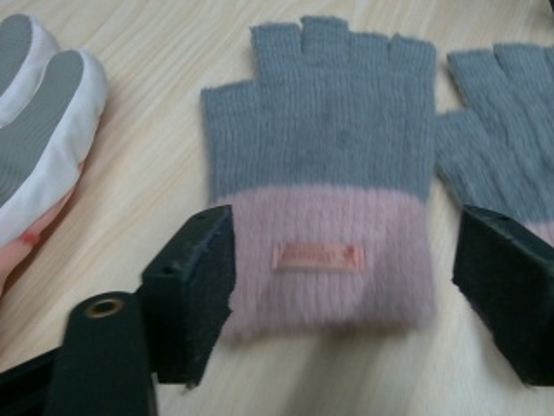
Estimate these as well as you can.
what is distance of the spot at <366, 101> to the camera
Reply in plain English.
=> The depth is 6.7 in.
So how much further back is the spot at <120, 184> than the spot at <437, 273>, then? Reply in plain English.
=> 1.1 in farther.
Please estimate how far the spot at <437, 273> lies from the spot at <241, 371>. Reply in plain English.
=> Around 3.2 in, point to point.
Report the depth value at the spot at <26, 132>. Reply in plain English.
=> It's roughly 6.1 in from the lens.
